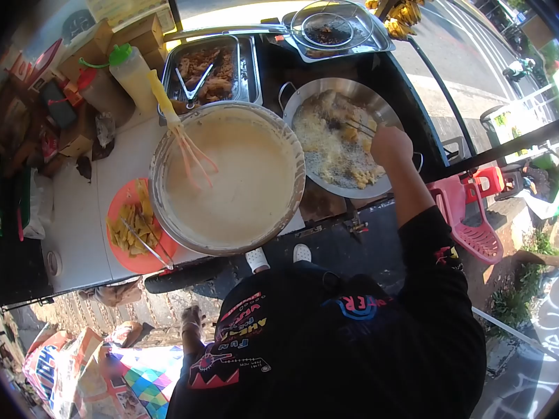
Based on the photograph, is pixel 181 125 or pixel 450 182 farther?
pixel 450 182

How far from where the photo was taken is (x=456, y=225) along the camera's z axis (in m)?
1.269

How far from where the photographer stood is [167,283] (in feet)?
2.897

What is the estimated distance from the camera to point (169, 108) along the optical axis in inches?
13.12

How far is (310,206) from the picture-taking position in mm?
817

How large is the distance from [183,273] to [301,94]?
95.7 cm

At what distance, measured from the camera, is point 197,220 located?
1.374 ft

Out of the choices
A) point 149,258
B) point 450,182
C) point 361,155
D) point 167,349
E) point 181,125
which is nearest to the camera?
point 181,125

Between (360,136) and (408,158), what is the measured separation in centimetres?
34.6

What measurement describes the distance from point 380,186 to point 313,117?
1.033 feet

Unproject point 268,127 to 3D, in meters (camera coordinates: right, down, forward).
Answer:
(-0.023, -0.167, 0.416)

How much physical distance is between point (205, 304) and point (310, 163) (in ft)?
4.141

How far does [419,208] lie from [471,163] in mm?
377

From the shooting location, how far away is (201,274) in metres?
1.087

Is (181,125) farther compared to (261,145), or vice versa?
(261,145)

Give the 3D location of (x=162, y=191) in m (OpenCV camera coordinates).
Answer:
(-0.232, -0.035, 0.377)

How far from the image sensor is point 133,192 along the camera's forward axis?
0.425 m

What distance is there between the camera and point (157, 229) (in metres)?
0.437

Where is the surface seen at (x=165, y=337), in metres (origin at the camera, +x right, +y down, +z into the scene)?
(-0.777, 0.851, 1.094)

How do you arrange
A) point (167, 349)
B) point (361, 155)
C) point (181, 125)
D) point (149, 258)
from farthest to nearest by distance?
1. point (167, 349)
2. point (361, 155)
3. point (149, 258)
4. point (181, 125)

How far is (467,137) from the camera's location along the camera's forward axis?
60.2 centimetres

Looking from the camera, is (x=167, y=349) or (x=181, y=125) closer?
(x=181, y=125)

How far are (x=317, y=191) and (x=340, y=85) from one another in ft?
1.331
